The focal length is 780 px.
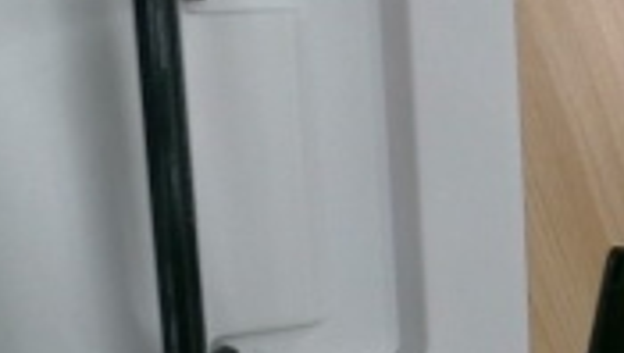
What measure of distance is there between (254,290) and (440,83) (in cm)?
7.3

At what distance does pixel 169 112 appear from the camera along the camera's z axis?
147 mm

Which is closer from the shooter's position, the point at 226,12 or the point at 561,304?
the point at 226,12

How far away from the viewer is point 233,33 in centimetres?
19.1

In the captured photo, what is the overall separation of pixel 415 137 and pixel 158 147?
0.09 m

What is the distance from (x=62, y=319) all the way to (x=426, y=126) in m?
0.10

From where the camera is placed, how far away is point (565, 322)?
0.26 meters

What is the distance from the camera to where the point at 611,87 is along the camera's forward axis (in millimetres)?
269

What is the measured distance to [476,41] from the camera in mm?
218

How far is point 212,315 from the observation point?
18.8 cm

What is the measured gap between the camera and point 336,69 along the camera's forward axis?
20.6 centimetres

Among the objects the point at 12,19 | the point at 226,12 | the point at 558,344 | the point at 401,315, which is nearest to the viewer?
the point at 12,19

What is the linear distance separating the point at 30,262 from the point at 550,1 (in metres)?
0.18

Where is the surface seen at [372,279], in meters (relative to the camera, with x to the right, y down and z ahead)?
(0.015, 0.027, 0.210)

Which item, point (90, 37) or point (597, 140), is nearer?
point (90, 37)

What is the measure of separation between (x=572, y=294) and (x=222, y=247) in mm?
128

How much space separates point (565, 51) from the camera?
0.858ft

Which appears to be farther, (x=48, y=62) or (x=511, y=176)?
(x=511, y=176)

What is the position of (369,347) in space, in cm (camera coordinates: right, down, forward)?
(1.4, 4.6, 21.0)

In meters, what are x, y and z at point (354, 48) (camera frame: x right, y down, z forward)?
(0.010, -0.033, 0.208)

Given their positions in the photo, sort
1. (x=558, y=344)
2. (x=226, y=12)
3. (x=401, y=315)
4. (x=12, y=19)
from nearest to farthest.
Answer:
(x=12, y=19)
(x=226, y=12)
(x=401, y=315)
(x=558, y=344)

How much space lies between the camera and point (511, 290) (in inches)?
8.79

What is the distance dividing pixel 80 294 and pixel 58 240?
0.01 metres
